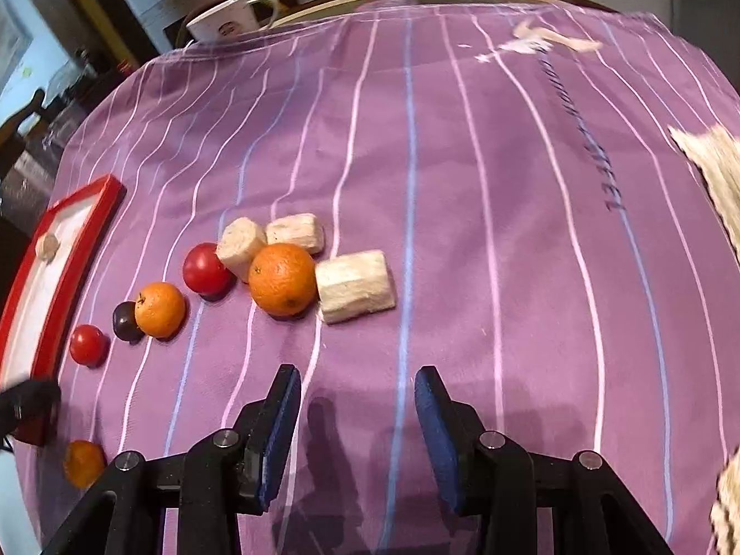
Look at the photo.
I need to know which of the purple cloth and the white cup is farther from the camera.
=> the white cup
Before I do anything, I need to know how wide the beige chunk located at x=352, y=284 is.
=> around 3.2 cm
camera to the red tomato located at x=205, y=274 distance pls
=> around 18.0 cm
